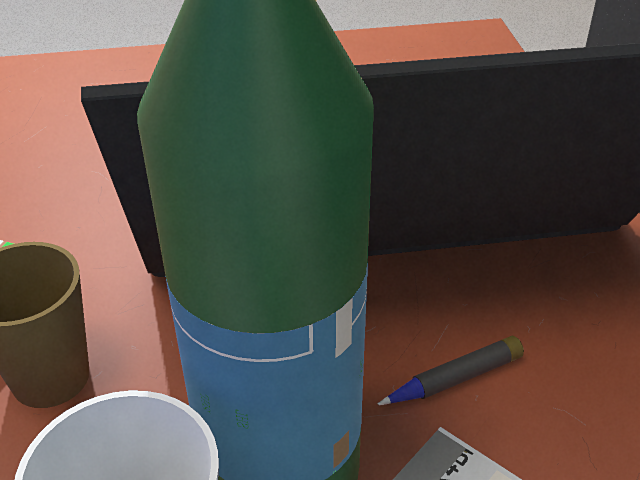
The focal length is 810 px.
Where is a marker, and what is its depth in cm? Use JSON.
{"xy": [458, 370], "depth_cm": 48.8}
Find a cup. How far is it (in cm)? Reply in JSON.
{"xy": [46, 338], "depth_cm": 44.3}
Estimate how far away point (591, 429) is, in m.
0.471
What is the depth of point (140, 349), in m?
0.521
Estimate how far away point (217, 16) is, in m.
0.261
